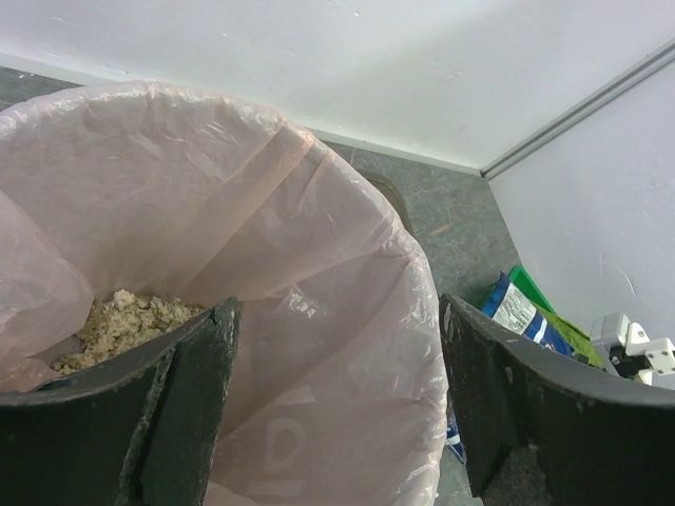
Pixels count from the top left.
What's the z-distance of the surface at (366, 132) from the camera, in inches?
About 30.0 in.
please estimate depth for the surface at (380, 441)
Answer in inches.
About 8.9 in.
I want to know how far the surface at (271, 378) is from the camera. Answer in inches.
About 12.3 in.
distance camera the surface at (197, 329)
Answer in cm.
About 11.0 cm.
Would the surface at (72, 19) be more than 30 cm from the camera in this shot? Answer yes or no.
Yes.
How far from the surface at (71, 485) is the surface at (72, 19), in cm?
About 53.7 cm.
